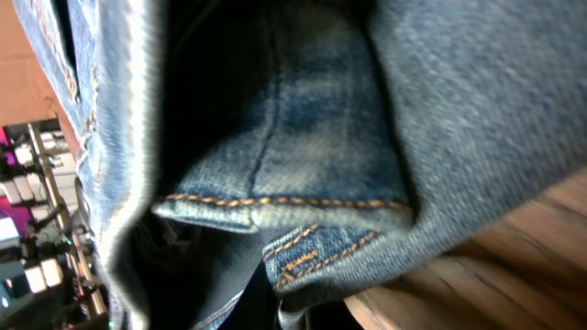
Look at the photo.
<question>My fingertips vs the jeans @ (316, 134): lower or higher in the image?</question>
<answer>lower</answer>
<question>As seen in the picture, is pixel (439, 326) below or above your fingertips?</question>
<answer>below</answer>
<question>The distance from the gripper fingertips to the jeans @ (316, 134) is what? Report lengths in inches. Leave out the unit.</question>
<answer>2.1</answer>
